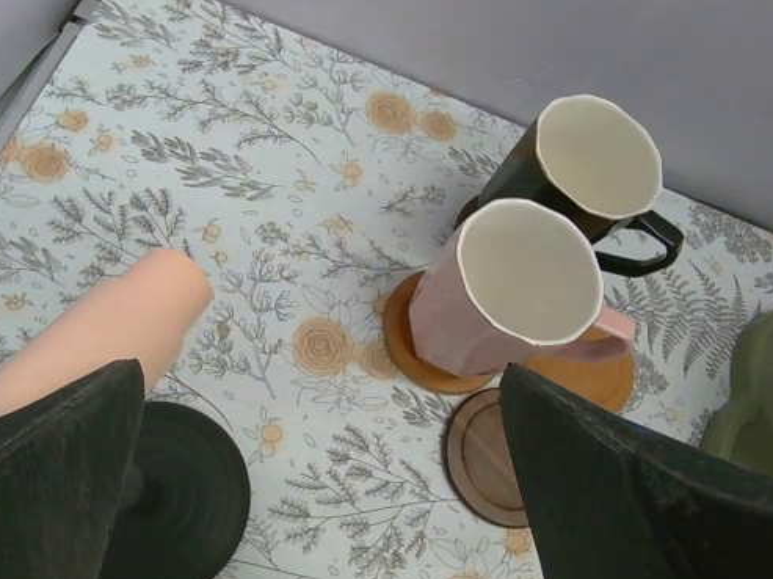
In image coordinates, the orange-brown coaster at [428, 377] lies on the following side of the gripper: right.
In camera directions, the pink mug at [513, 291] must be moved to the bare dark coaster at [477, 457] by 11 millimetres to the left, 106 millimetres down and 39 millimetres forward.
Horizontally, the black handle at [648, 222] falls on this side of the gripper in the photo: right
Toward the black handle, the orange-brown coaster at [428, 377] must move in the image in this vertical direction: up.
